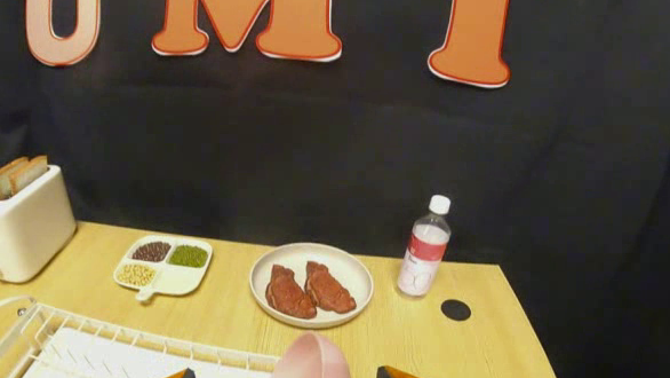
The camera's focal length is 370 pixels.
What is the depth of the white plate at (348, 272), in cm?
56.3
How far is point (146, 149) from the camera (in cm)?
69.0
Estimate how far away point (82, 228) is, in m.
0.669
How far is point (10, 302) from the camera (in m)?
0.463
